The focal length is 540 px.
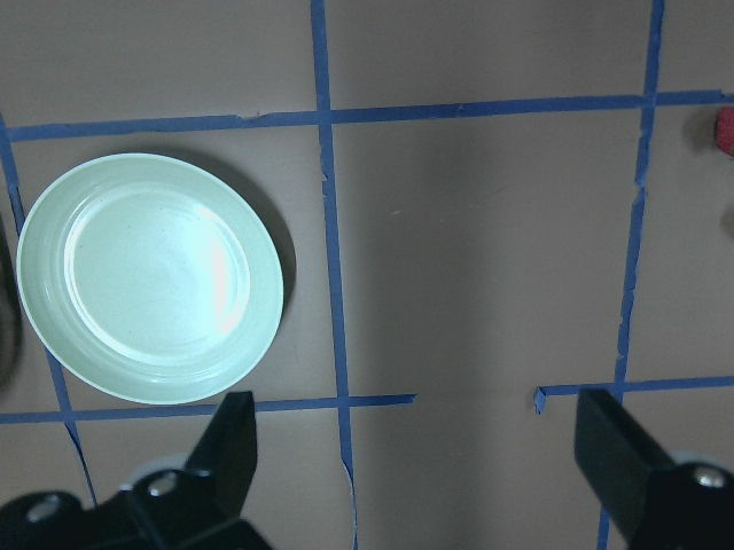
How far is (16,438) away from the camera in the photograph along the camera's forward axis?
46.8 cm

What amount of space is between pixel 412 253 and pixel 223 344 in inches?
6.67

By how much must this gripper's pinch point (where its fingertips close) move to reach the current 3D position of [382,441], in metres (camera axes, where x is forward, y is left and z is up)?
(0.317, 0.006, -0.111)

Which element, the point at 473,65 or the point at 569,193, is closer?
the point at 473,65

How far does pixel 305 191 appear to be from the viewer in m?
0.408

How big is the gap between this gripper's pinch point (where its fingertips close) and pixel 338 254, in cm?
27.3

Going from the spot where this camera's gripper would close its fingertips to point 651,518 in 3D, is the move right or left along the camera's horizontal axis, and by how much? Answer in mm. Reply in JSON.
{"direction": "right", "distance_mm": 33}

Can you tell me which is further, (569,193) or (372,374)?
(372,374)

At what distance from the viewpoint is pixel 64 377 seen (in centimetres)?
45.1

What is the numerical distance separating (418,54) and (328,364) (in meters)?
0.254

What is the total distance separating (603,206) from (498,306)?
11.2cm

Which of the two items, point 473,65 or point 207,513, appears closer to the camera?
point 207,513

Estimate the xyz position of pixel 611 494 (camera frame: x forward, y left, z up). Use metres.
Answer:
(0.123, -0.054, -0.051)

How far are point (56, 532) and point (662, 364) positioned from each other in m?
0.477

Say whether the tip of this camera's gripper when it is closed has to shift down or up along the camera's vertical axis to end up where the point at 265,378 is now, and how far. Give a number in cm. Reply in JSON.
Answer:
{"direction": "down", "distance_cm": 5.1}

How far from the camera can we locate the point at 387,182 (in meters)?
0.408

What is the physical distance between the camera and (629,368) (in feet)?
1.505

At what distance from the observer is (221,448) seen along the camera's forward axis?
114 millimetres

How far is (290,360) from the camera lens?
0.450 meters

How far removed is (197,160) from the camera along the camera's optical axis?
40.0 centimetres

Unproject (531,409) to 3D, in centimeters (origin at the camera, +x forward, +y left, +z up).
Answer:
(46.9, -13.6, -11.9)

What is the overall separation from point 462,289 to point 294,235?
0.464 ft

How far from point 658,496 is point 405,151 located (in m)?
0.329

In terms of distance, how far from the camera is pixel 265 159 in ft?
1.315

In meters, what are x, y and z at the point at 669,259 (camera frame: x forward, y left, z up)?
(0.430, -0.236, 0.011)
